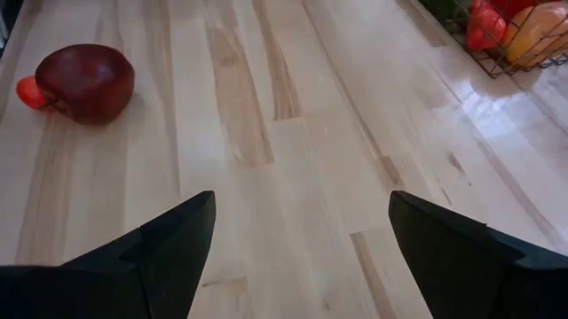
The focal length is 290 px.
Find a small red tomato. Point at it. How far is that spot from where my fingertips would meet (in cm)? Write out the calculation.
Where the fingertips would meet: at (310, 207), depth ≈ 10.9 cm
Small red tomato: at (30, 94), depth ≈ 26.7 cm
Forward = object depth − fingertip depth = 26.7 − 10.9 = 15.8 cm
Right of the fingertips ≈ -24.6 cm
Down from the fingertips ≈ -7.8 cm
Straight-line distance = √(forward² + right² + down²) = √(15.8² + (-24.6)² + (-7.8)²) = 30.3 cm
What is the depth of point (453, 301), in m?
0.074
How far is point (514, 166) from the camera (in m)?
0.281
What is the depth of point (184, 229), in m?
0.078
